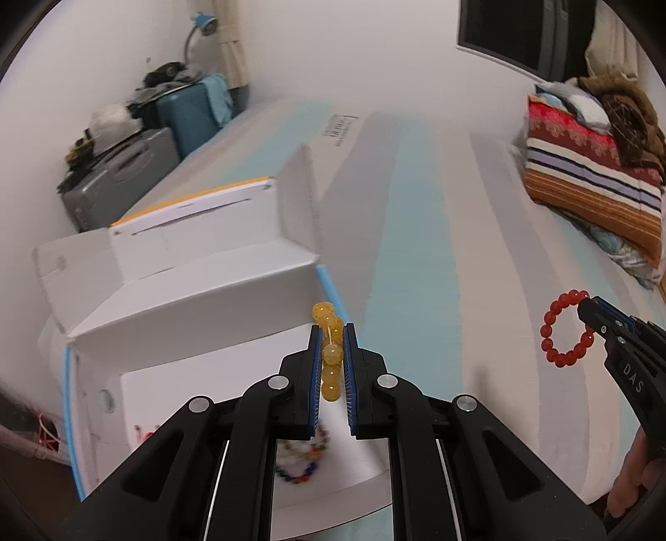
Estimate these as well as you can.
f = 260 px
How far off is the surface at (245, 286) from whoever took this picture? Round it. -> I'd estimate 0.24 meters.
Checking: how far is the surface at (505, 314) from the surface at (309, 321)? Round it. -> Around 0.33 meters.
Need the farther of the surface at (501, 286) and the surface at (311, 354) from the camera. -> That would be the surface at (501, 286).
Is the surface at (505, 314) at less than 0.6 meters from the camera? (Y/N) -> Y
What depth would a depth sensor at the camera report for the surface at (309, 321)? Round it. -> Around 0.34 meters.
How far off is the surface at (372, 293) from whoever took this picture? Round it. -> It's roughly 0.39 meters from the lens.
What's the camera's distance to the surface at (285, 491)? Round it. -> The depth is 0.21 meters.
